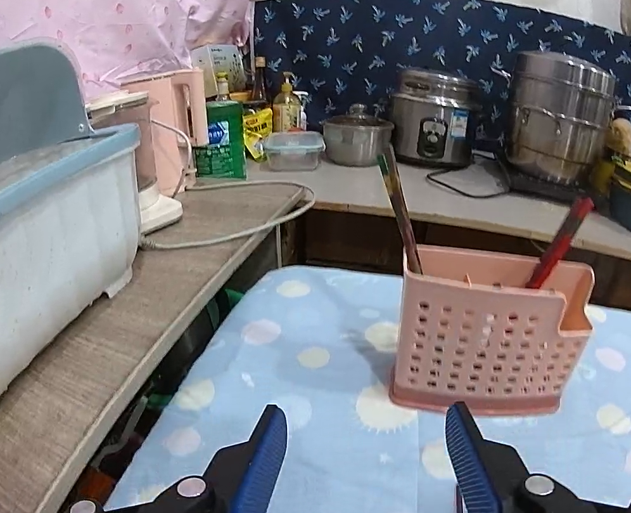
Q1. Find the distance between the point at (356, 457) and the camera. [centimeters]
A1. It's roughly 30.4 centimeters from the lens.

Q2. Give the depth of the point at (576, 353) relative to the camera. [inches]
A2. 11.6 inches from the camera.

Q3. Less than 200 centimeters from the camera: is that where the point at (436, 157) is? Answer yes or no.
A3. yes

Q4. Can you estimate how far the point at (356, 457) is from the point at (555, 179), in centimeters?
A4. Straight line: 83.3 centimeters.

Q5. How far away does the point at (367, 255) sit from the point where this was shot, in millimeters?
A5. Around 922 millimeters.

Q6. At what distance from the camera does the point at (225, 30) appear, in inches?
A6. The point at (225, 30) sits about 42.3 inches away.

